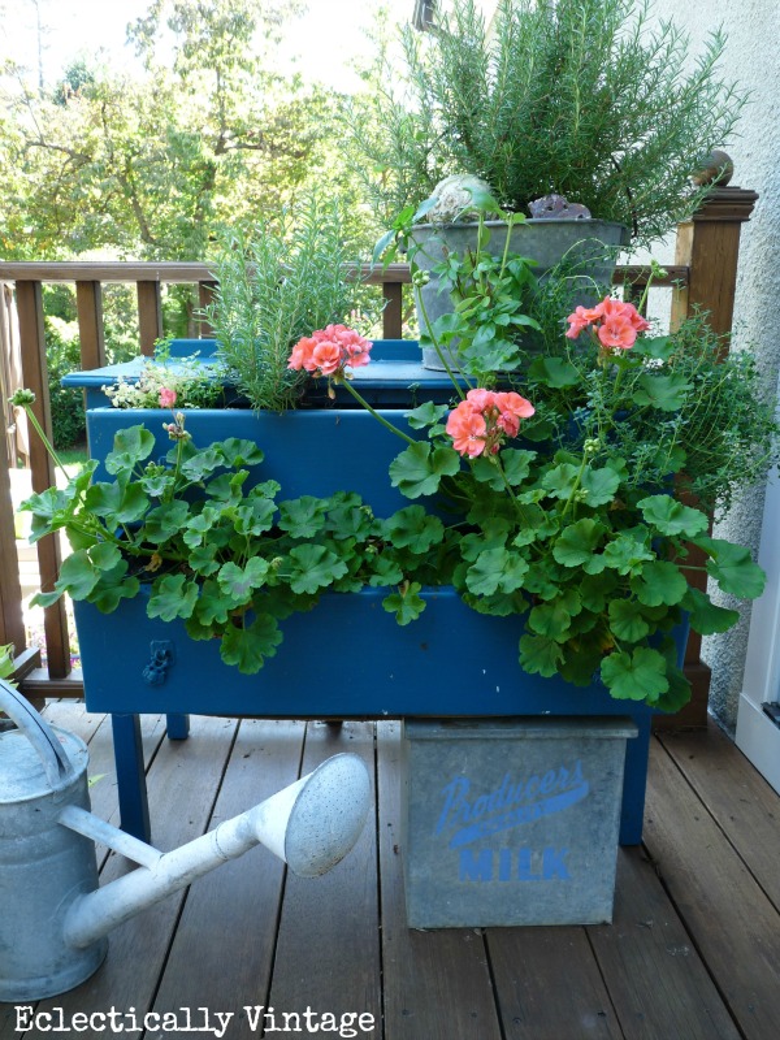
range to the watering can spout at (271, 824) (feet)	5
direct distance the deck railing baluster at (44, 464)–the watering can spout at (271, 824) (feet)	4
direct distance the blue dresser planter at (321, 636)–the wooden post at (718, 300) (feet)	3
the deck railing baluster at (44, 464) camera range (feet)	8
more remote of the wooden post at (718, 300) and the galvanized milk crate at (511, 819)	wooden post
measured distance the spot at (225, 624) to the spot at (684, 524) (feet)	2
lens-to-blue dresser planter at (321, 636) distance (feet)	6
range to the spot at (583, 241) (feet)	6
